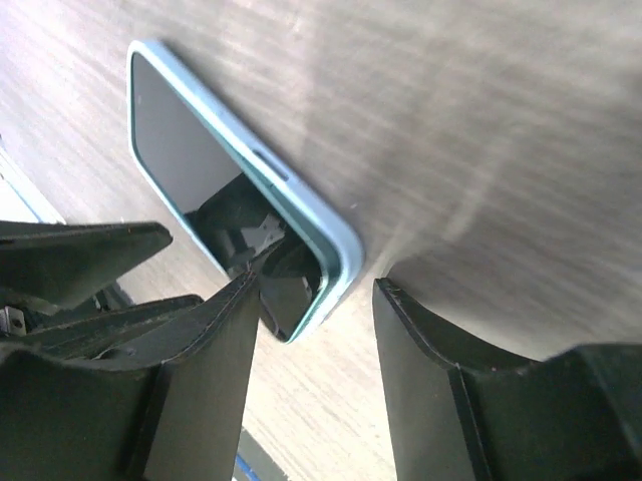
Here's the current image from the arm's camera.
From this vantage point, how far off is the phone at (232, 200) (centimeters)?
17.9 cm.
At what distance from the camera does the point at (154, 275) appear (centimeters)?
31.6 cm.
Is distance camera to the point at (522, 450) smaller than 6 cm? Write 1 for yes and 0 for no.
1
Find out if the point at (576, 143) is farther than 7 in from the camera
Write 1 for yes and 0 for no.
0
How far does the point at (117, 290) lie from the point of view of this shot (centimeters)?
40.8 cm.
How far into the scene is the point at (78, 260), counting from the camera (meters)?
0.188 m.
